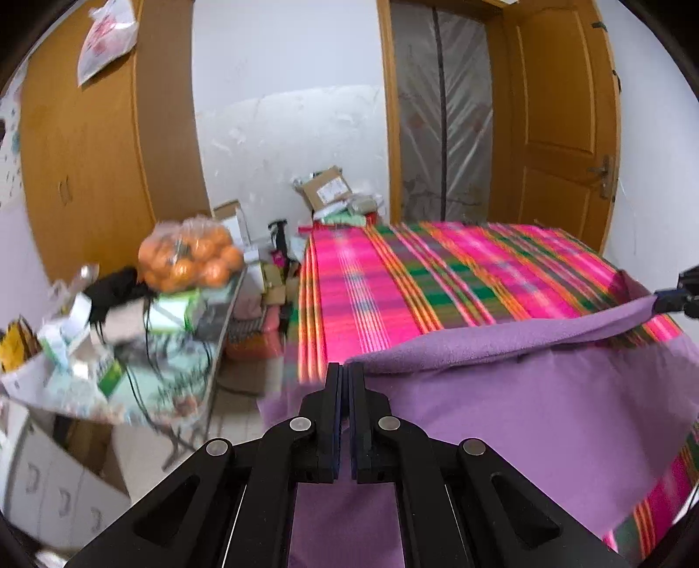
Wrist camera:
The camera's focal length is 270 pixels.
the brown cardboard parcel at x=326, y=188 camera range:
115.7 centimetres
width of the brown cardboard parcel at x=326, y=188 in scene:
19.4 centimetres
